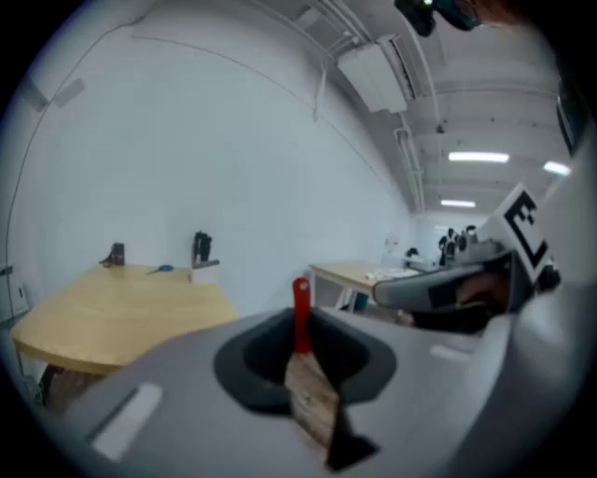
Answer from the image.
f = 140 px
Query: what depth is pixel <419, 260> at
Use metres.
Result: 3.87 m
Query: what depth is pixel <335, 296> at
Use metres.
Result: 1.77 m
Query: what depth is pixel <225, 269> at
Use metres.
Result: 0.76 m
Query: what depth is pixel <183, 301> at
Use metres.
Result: 0.35 m
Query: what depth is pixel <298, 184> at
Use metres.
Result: 1.04 m
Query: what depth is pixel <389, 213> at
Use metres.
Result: 2.73 m
